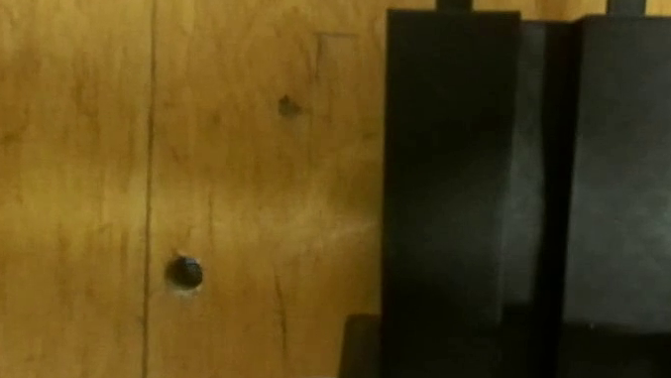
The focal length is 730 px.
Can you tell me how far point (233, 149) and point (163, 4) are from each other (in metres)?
0.037

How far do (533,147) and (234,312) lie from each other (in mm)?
86

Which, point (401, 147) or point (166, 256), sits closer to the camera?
point (401, 147)

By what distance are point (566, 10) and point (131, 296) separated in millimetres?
128

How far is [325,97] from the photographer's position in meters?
0.180

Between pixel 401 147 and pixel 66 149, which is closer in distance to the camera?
pixel 401 147

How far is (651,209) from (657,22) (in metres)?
0.035

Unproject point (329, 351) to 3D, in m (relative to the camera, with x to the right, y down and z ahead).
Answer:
(-0.001, 0.042, 0.184)

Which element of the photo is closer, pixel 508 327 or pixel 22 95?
pixel 508 327

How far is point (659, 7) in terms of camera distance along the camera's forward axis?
17.7cm

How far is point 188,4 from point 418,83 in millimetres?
69

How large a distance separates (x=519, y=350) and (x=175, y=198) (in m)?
0.090

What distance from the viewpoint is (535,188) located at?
147 mm

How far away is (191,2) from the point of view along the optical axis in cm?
17.9

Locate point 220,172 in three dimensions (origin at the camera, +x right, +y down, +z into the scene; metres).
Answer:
(-0.028, -0.004, 0.182)

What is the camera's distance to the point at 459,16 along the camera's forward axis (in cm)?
13.5

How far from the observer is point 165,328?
0.185 metres

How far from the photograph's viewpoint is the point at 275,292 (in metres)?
0.183

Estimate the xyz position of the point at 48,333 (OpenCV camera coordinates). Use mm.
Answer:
(-72, 37, 185)

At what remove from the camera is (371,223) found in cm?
18.2

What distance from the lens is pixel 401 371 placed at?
0.144 metres
